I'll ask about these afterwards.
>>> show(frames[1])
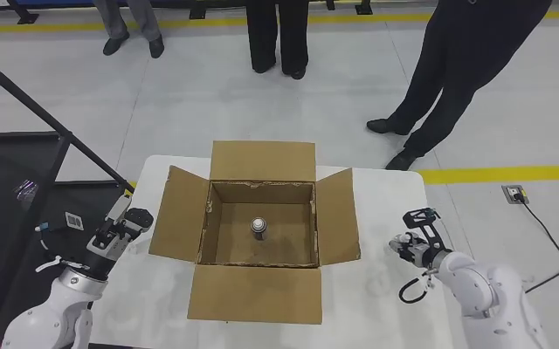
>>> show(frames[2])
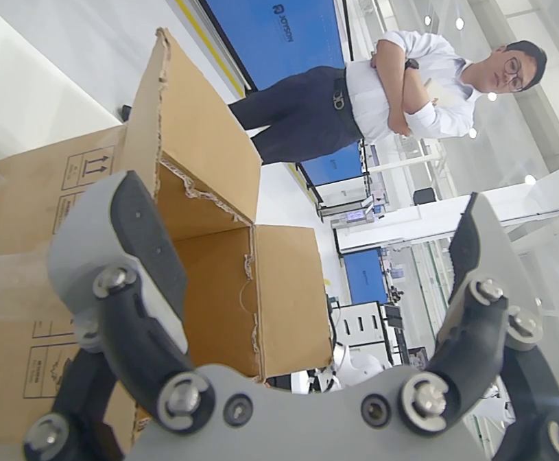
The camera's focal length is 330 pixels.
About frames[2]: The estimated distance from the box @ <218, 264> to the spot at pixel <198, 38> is 2.415 meters.
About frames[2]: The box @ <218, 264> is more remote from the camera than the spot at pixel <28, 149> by 0.187 meters.
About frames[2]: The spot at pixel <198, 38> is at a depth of 2.357 meters.
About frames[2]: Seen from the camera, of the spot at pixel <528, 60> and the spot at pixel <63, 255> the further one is the spot at pixel <528, 60>.
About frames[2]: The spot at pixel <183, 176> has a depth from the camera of 0.376 meters.
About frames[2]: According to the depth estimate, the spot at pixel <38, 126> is 0.384 meters from the camera.
